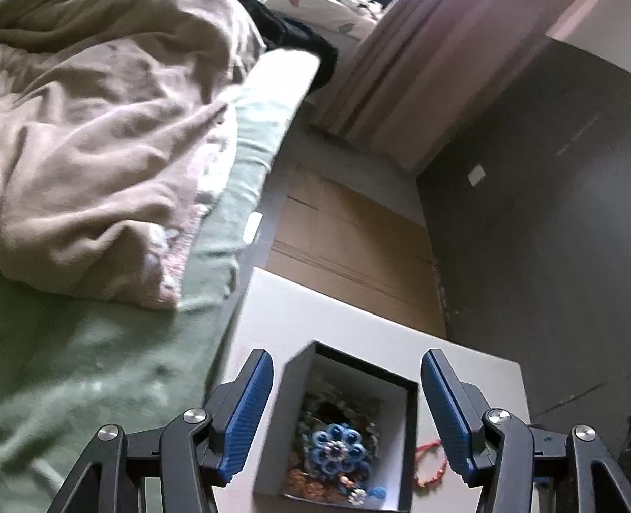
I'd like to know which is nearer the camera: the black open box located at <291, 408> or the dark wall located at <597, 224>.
The black open box
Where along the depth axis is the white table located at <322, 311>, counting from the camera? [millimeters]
316 mm
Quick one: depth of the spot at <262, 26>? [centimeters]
76.0 cm
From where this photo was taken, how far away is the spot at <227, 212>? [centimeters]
35.1 cm
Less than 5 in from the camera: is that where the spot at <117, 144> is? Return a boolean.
False
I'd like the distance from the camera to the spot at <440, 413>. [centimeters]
8.5 cm
